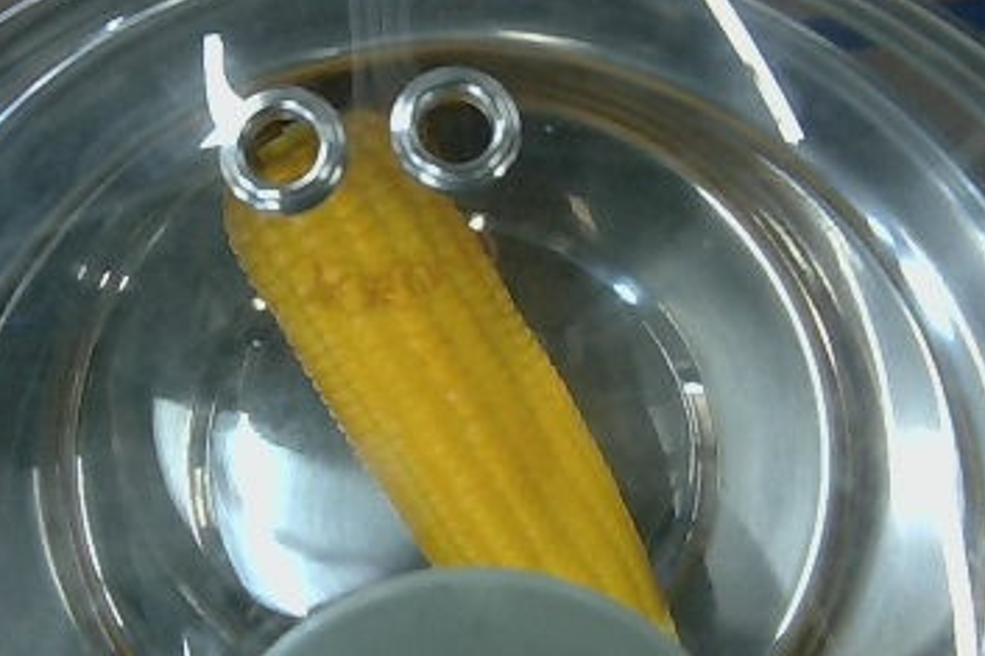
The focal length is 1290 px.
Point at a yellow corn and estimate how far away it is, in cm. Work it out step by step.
Pixel: (383, 291)
Edge pixels: (362, 459), (543, 350)
Apparent size = √((543 − 362)² + (459 − 350)²) = 211 px
Real size ≈ 4.6 cm
Distance from the camera = focal length × real size / apparent size = 1290 × 4.6 / 211 = 28.1 cm
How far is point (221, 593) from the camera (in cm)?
30.7
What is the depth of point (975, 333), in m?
0.226
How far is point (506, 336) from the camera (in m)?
0.278
